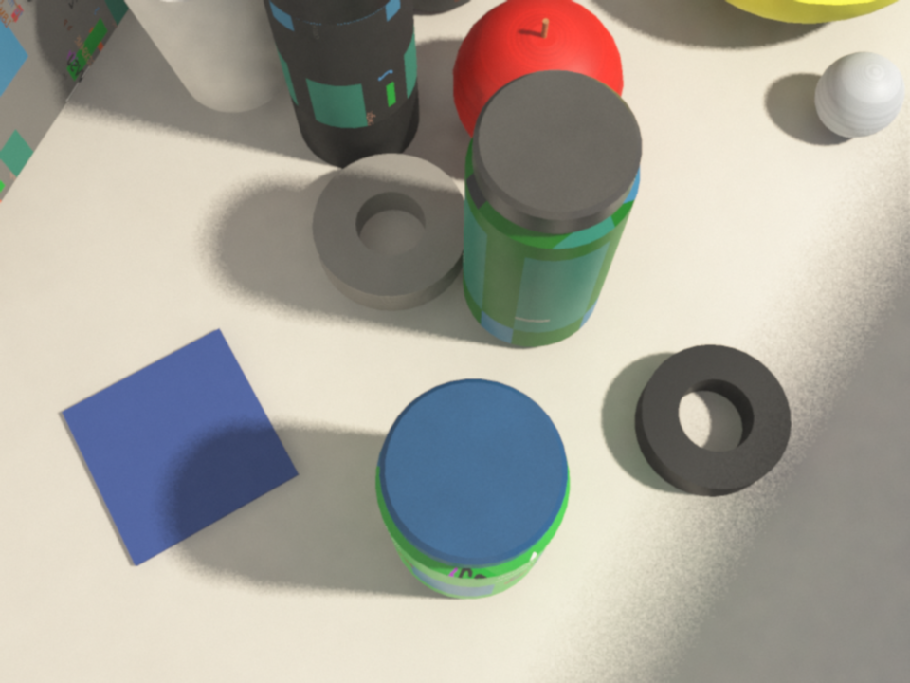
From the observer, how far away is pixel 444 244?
0.46m

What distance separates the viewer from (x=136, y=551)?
0.43 m

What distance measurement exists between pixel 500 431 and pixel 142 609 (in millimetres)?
192

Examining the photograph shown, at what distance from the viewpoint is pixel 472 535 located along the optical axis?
324 mm

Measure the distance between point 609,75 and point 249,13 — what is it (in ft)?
0.51

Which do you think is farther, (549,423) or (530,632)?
(530,632)

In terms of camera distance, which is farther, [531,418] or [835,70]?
[835,70]

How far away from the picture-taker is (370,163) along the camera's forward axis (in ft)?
1.55

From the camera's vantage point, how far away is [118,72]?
20.05 inches

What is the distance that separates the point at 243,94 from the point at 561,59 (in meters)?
0.16

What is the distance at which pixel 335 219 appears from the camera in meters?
0.46

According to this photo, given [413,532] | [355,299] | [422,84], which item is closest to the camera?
[413,532]

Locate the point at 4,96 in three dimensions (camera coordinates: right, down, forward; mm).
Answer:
(-203, -110, 456)

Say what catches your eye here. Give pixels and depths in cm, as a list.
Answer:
- jar (546, 203): 33.7 cm
- tile (178, 446): 44.5 cm

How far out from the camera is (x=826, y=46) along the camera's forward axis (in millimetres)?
514

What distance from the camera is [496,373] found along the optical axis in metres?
0.46

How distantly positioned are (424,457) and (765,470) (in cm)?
17.0

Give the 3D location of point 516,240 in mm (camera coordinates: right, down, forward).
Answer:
(21, -35, 354)
